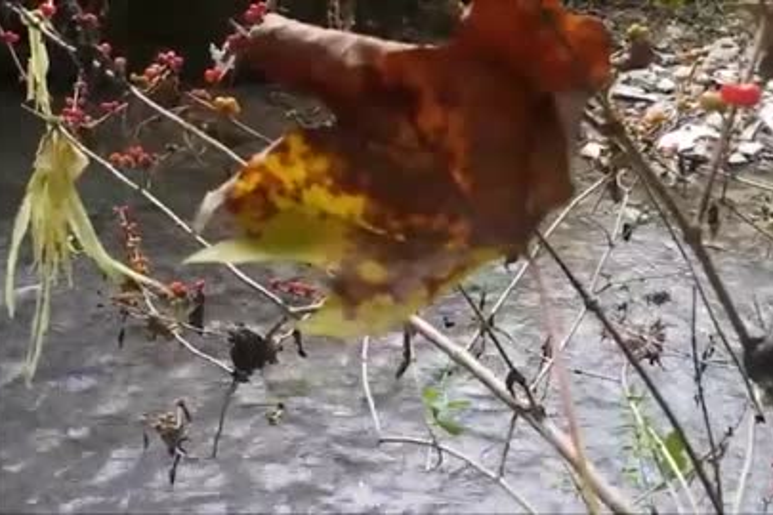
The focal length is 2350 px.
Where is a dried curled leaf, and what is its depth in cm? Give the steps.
Position in the image: (56, 233)
Edges: (29, 378), (62, 134)
Apparent size = sqrt((62 - 29)^2 + (378 - 134)^2) = 246 px
Real size: about 10.9 cm
Distance = focal length * real size / apparent size = 2350 * 10.9 / 246 = 104.1 cm
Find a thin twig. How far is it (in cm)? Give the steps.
Position in the image: (672, 210)
Edges: (602, 96), (752, 344)
Apparent size = sqrt((752 - 602)^2 + (344 - 96)^2) = 290 px
Real size: about 11.3 cm
Distance = focal length * real size / apparent size = 2350 * 11.3 / 290 = 91.6 cm
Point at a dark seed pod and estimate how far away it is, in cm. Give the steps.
Position in the image: (249, 351)
Edges: (239, 327), (256, 369)
Apparent size = sqrt((256 - 239)^2 + (369 - 327)^2) = 45 px
Real size: about 2.5 cm
Distance = focal length * real size / apparent size = 2350 * 2.5 / 45 = 130.6 cm
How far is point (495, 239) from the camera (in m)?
0.879
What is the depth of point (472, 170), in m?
0.872
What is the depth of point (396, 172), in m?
0.886
